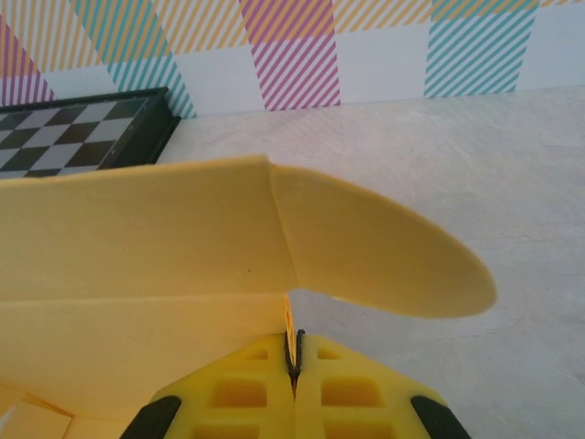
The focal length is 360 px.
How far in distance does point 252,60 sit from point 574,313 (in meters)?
0.349

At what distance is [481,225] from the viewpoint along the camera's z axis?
0.864 feet

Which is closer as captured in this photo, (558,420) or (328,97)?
(558,420)

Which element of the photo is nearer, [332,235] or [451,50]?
[332,235]

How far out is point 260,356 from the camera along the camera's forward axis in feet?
0.258

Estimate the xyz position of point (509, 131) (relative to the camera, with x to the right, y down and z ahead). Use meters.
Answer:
(0.197, -0.080, 0.328)

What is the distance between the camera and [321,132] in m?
0.376

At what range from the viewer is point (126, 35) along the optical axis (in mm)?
382

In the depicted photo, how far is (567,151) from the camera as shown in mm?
298

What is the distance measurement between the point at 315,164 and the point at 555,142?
20.6 centimetres

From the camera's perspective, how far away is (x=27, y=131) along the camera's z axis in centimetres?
40.7

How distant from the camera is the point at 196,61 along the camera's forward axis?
392mm

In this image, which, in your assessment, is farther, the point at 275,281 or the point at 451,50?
the point at 451,50

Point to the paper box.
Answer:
(136, 238)

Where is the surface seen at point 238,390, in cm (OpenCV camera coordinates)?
(-1.1, 3.4, 7.1)

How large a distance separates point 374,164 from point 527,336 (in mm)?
180

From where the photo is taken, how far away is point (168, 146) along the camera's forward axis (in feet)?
1.344

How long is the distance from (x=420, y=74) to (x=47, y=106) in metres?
0.442
